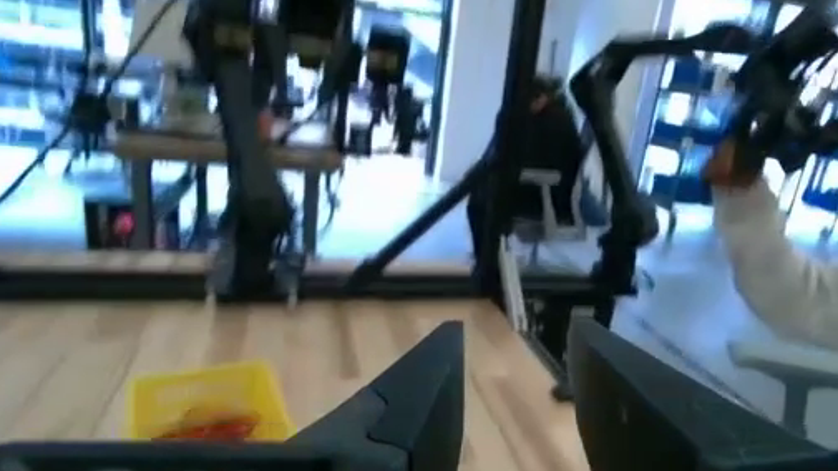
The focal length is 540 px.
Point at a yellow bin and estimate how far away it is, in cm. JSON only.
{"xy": [234, 387], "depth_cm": 50.5}
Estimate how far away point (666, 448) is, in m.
0.067
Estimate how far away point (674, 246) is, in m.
4.430
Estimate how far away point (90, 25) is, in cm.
346.7
